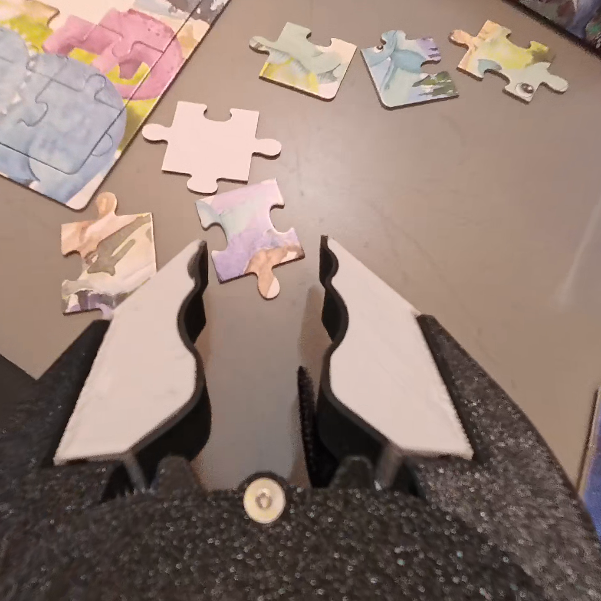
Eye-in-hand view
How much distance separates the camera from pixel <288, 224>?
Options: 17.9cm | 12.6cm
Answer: 17.9cm
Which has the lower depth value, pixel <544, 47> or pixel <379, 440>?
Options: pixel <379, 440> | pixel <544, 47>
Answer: pixel <379, 440>
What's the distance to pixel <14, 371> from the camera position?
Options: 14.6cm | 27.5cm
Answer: 14.6cm
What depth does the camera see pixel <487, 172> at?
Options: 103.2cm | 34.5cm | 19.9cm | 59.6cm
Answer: 19.9cm
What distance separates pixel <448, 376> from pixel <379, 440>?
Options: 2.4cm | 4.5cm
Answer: 2.4cm
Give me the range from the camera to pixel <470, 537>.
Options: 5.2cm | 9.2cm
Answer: 5.2cm
